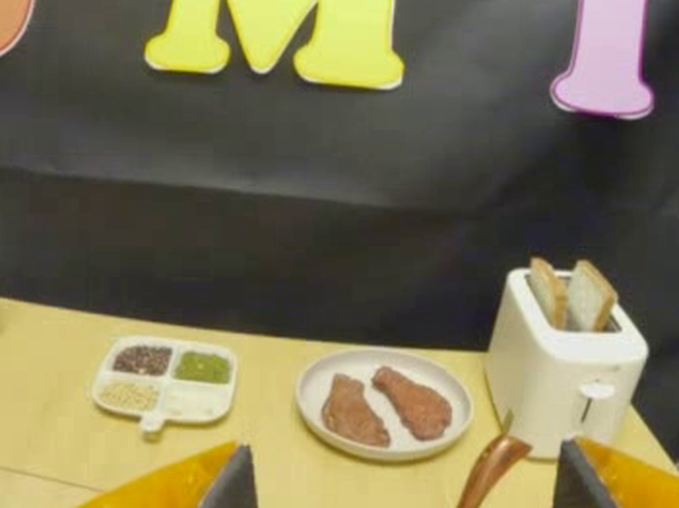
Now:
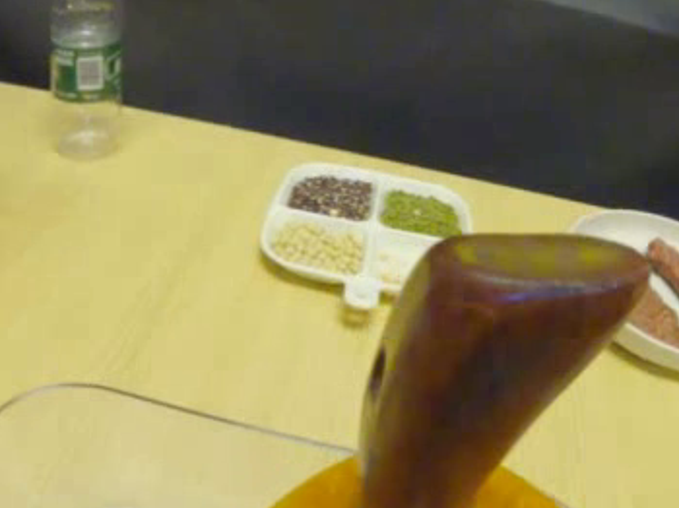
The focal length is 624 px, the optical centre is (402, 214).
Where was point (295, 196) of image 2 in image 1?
[117, 362]
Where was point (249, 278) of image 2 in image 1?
[87, 415]
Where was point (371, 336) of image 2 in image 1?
[159, 446]
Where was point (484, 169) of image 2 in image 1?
[263, 326]
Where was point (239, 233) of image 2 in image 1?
[80, 388]
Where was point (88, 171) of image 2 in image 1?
out of view
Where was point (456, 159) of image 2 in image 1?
[241, 321]
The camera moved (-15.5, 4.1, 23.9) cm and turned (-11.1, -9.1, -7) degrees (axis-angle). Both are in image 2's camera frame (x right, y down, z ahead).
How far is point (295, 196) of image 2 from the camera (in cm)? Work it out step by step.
Match in image 1: (117, 362)
Lens distortion: too large to triangulate
Depth ≈ 49.7 cm
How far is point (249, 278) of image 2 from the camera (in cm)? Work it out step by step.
Match in image 1: (87, 415)
Lens distortion: too large to triangulate
Depth ≈ 40.9 cm
